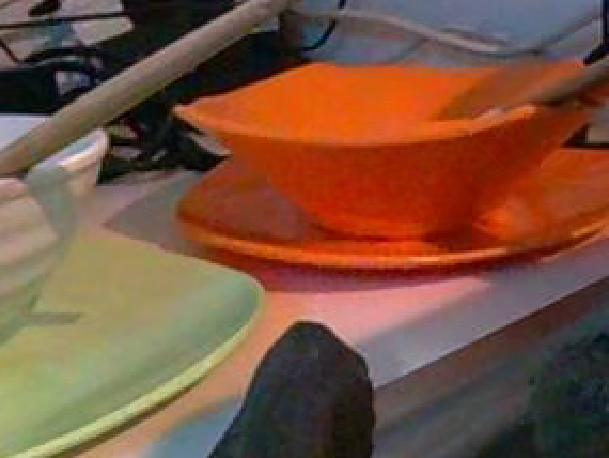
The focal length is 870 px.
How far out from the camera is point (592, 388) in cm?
8.3

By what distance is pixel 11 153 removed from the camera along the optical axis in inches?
8.86

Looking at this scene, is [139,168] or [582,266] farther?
[139,168]

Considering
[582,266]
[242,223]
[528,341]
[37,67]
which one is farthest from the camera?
[37,67]

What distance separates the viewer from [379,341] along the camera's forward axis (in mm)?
282

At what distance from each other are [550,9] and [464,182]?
227mm

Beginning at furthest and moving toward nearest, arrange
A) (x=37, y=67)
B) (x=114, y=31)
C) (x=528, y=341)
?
(x=114, y=31) > (x=37, y=67) > (x=528, y=341)

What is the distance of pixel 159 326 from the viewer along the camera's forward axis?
0.284 m

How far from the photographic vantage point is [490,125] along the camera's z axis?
301 mm

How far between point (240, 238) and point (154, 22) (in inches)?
13.75

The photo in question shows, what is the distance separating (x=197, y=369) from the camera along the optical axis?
23.7cm

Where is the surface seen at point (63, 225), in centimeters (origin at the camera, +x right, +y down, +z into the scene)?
(-6.7, 0.0, 24.8)

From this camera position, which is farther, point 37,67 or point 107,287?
point 37,67

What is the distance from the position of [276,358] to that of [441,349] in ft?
0.605

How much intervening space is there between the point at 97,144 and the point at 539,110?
15.2 centimetres

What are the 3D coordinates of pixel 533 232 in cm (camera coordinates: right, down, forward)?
(9.4, 0.1, 34.3)

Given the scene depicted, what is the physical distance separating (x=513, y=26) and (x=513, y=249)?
0.253 m

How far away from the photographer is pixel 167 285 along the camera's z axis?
31.6cm

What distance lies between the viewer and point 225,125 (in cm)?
33.0

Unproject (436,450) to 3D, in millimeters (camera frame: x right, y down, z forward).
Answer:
(35, 58, 217)

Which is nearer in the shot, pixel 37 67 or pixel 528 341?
pixel 528 341

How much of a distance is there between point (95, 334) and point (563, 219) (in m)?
0.192

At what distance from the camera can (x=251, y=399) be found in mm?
88
